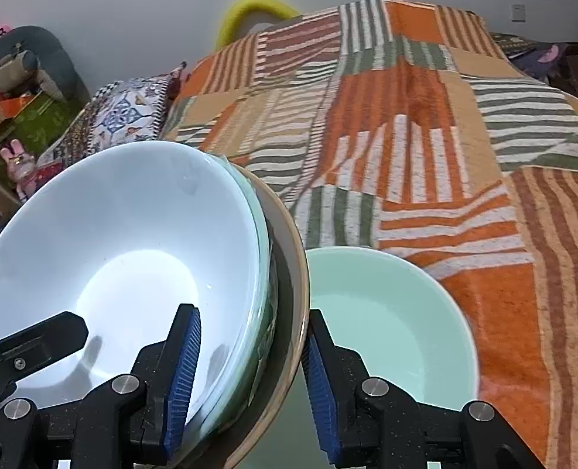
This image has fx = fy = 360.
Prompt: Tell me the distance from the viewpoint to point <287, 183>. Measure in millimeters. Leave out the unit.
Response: 393

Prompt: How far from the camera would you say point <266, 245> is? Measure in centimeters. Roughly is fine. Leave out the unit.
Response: 10

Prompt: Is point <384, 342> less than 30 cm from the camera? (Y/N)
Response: Y

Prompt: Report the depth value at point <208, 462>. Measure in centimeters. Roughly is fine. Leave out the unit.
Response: 8

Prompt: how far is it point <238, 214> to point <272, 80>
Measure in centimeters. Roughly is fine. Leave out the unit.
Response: 60

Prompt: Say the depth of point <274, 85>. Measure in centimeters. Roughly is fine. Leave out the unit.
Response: 61

